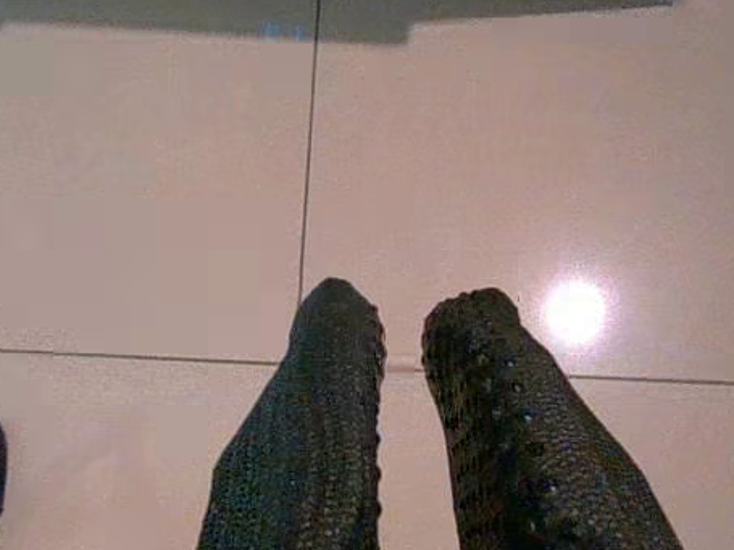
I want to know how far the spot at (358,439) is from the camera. 0.065 m
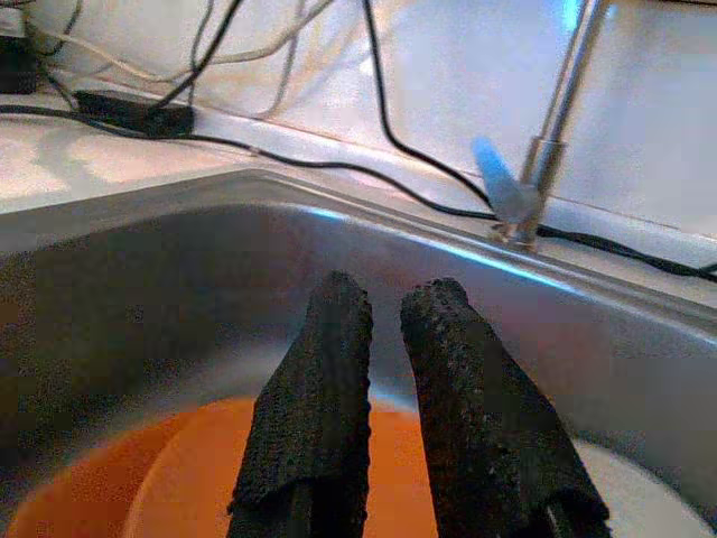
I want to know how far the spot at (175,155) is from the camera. 0.457 m
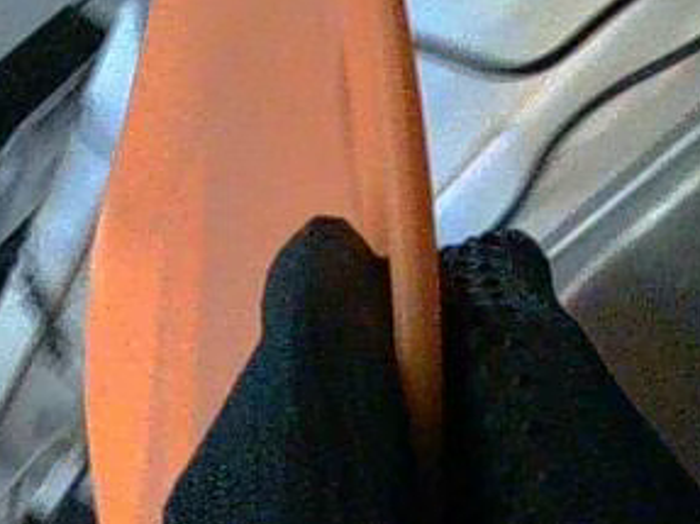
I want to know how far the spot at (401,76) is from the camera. 0.084 m
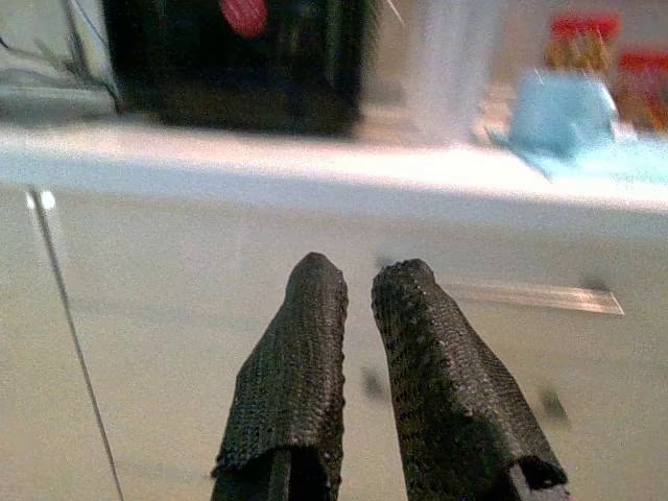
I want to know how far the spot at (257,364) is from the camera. 0.067 m
